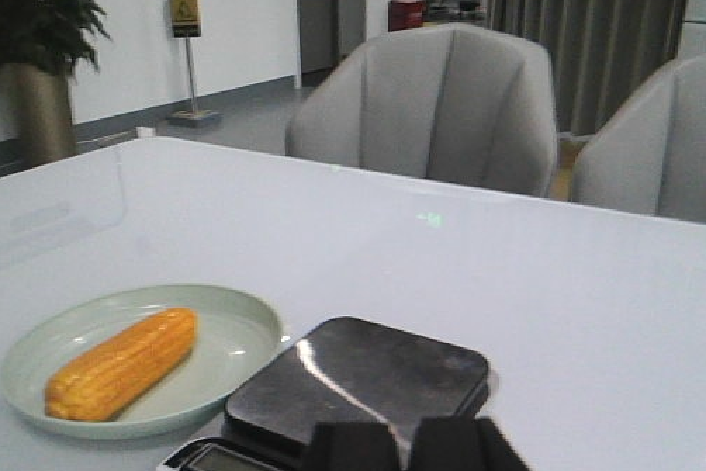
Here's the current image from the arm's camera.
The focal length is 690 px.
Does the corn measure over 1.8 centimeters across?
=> yep
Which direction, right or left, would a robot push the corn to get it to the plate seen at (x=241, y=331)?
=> right
